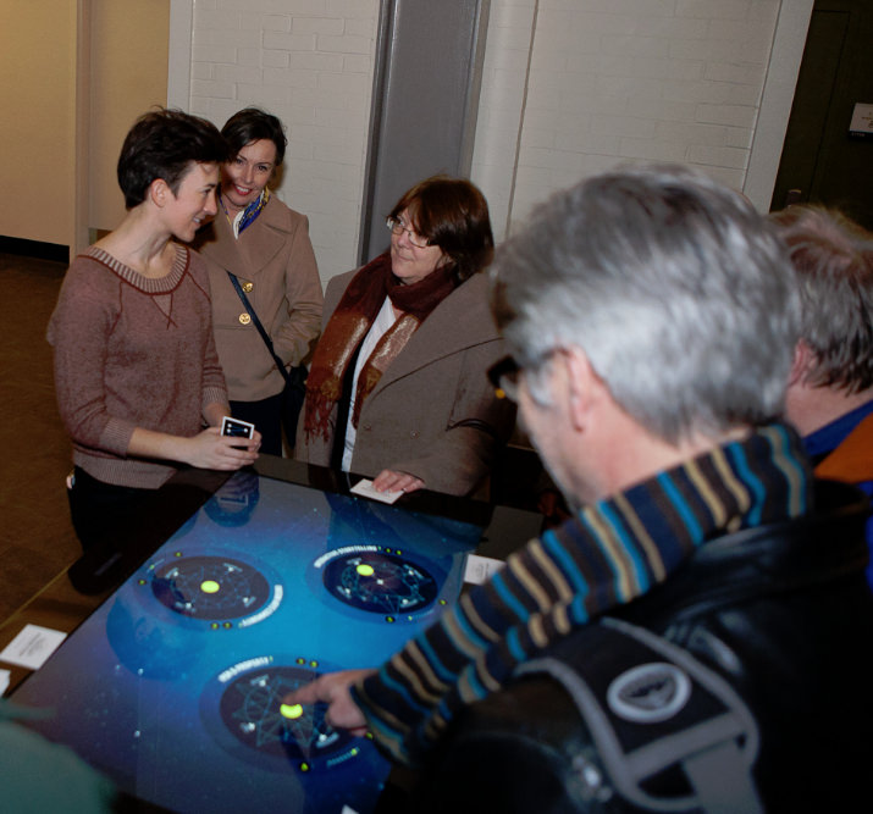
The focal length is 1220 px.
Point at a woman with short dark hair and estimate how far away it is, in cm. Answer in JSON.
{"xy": [143, 333], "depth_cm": 247.2}
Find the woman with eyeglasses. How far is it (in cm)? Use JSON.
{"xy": [413, 354], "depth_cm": 271.6}
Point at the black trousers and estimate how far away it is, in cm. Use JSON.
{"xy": [101, 509], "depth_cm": 255.5}
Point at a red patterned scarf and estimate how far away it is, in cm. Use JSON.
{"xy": [354, 332], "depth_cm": 287.9}
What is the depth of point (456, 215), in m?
2.704
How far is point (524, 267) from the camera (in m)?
1.556
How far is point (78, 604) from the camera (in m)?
1.992
